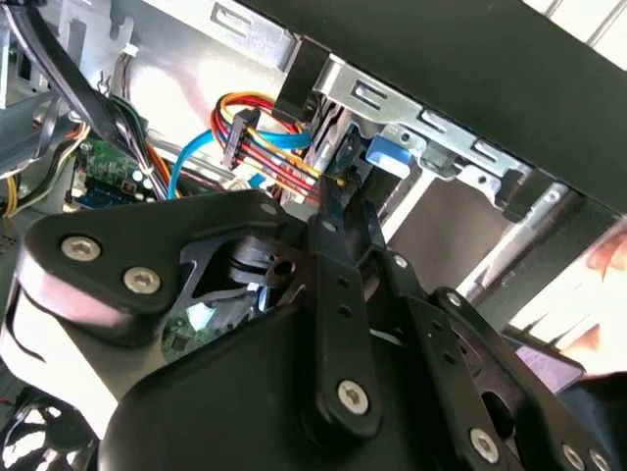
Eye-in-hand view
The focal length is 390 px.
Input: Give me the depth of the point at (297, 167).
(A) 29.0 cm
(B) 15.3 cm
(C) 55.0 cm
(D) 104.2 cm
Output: (B)
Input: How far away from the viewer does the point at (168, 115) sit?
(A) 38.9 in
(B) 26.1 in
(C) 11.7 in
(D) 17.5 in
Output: (C)
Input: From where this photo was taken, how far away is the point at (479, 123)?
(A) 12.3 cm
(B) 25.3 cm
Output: (A)
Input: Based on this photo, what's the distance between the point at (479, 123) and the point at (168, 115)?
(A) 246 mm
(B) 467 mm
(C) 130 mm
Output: (A)
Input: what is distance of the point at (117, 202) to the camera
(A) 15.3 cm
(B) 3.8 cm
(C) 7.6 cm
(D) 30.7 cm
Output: (D)
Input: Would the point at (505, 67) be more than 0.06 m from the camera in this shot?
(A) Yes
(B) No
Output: (A)
